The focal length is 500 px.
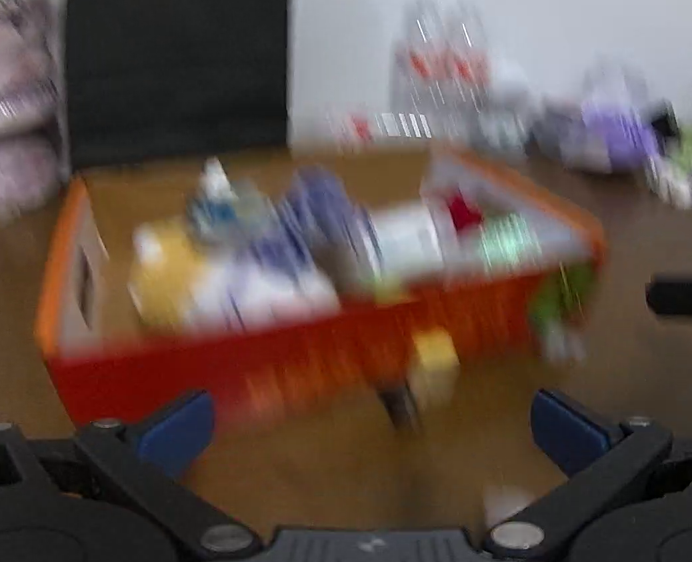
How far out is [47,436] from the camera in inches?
9.18

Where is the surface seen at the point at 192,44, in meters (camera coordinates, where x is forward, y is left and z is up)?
(0.474, 0.167, 0.250)

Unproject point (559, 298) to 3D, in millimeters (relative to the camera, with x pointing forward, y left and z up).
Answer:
(299, -136, -12)

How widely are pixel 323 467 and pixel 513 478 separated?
94mm

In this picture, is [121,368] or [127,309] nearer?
[121,368]

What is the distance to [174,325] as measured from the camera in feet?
0.894

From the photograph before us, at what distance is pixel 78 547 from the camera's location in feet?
0.174

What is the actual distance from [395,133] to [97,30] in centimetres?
38.8

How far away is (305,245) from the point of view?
0.902 ft

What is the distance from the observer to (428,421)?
0.261 meters

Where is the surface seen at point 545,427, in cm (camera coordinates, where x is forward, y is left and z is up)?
(12.7, -5.5, -4.1)

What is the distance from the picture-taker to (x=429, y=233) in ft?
1.123

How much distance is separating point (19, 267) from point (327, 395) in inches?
12.67

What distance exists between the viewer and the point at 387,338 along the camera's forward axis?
9.94 inches

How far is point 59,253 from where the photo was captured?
256 millimetres

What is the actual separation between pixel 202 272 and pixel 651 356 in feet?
1.003

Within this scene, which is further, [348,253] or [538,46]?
[538,46]

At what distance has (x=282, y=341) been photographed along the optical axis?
0.226 meters

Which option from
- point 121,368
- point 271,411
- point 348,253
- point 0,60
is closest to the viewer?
point 121,368

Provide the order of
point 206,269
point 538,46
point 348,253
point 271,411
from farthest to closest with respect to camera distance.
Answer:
point 538,46 > point 348,253 > point 206,269 > point 271,411

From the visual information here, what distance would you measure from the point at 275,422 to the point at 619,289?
308mm

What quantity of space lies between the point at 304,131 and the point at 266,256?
38.8 centimetres

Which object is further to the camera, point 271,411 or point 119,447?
point 271,411
